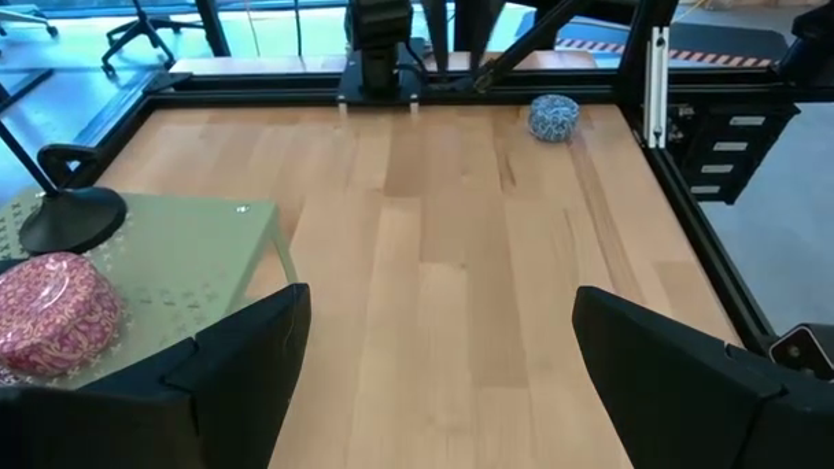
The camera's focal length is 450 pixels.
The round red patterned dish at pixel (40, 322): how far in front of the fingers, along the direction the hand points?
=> 9.2 centimeters from the fingertips.
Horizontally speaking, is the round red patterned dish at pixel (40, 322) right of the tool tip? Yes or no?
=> no
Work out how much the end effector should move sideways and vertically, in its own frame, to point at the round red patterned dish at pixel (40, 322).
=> Go 18.9 centimeters left and 6.4 centimeters down.
